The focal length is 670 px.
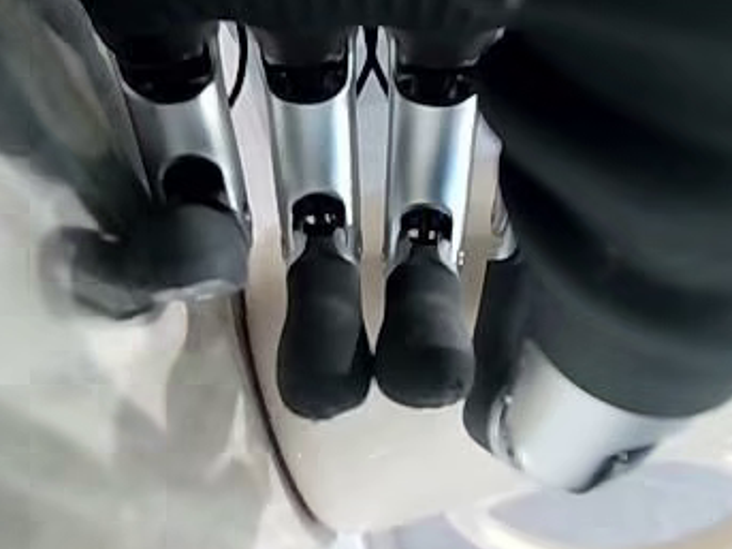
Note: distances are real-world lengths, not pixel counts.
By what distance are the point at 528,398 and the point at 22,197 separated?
0.081 m

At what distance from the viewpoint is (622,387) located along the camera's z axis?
0.085 m

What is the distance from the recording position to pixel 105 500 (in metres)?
0.101

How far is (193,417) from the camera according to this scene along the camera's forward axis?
0.431 ft

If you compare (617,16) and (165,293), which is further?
(165,293)

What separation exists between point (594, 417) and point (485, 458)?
2.89 inches

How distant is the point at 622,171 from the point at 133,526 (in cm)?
9.1

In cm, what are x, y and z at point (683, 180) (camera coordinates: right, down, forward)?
(2.8, -0.8, 5.8)

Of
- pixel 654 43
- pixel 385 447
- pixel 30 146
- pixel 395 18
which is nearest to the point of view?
pixel 654 43

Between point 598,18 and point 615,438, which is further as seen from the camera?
point 615,438

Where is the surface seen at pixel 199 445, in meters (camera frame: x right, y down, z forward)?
(-0.033, 0.034, 0.131)

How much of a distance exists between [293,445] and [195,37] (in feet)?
0.325

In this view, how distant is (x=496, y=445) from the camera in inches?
4.78

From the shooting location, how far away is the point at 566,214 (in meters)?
0.070

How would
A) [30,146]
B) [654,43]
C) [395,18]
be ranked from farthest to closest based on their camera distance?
[30,146]
[395,18]
[654,43]

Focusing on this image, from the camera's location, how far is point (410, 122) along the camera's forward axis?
12.7 cm

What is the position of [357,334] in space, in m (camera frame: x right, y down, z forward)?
(-0.002, 0.012, 0.128)

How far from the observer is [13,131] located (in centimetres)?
10.0

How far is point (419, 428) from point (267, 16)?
109 millimetres

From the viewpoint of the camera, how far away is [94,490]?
10.0 centimetres

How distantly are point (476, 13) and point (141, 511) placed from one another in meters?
0.091

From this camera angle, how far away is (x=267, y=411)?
16.7cm
